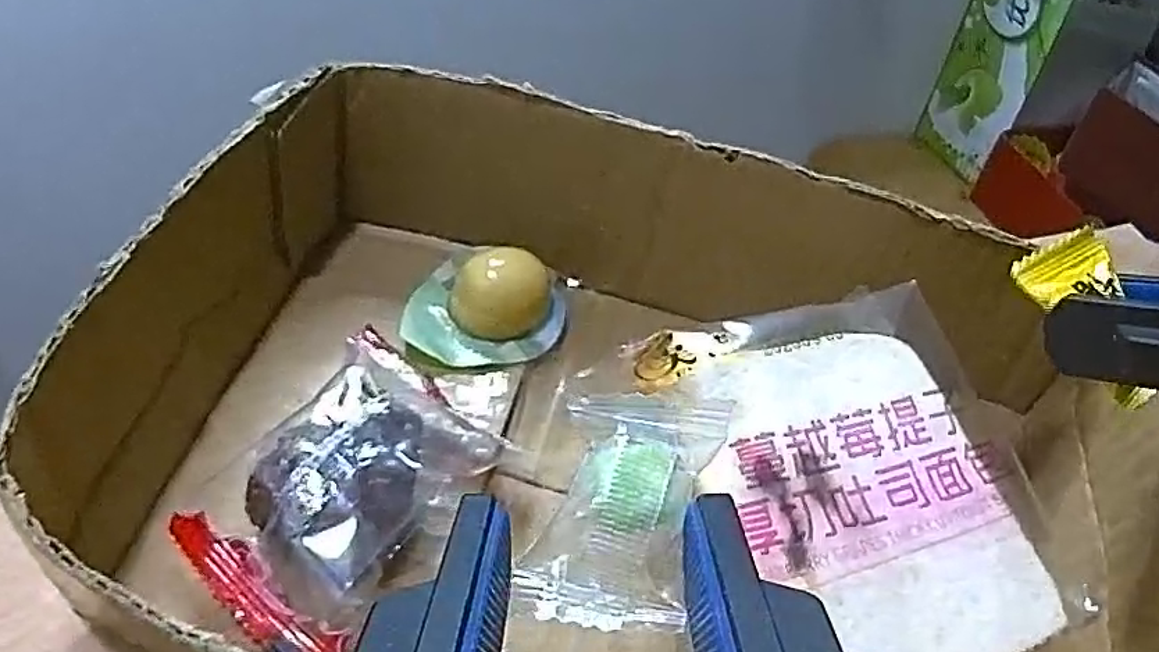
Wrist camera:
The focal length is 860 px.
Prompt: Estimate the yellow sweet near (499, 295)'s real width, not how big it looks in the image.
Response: about 2.8 centimetres

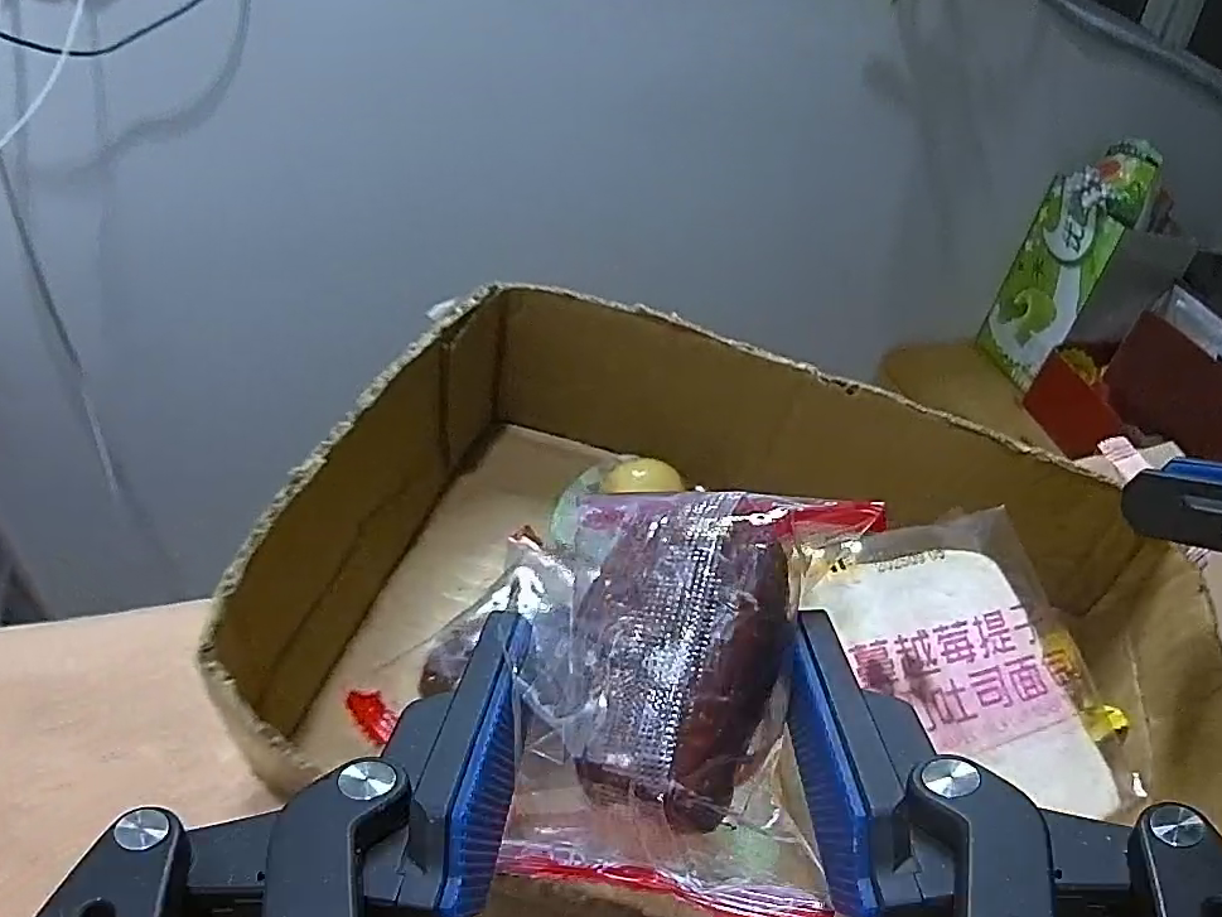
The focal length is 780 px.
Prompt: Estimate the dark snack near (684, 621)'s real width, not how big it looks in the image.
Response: about 3.0 centimetres

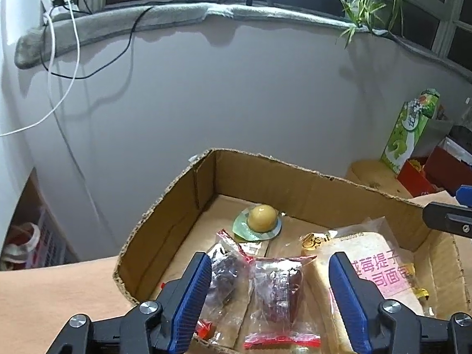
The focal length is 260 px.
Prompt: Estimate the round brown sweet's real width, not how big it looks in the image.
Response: about 2.8 centimetres

